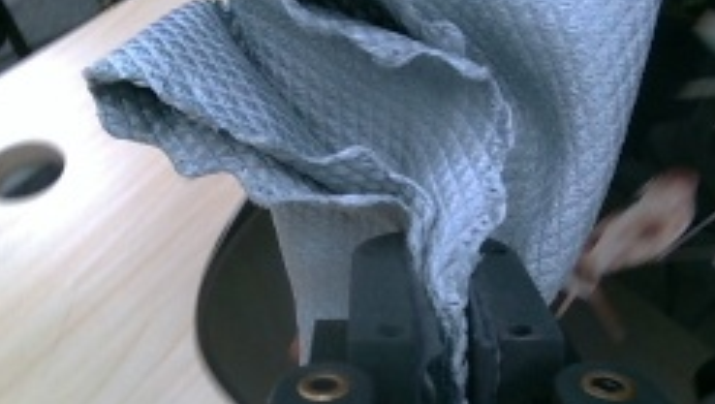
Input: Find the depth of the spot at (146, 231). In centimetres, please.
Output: 36.3 centimetres.
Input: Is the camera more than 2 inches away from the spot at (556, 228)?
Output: Yep.
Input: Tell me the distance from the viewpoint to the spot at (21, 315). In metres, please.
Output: 0.326 metres.
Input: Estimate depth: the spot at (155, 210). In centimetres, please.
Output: 37.2 centimetres.
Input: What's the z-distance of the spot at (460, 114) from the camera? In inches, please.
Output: 3.8 inches.
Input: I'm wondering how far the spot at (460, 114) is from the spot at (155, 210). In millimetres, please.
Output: 307 millimetres.
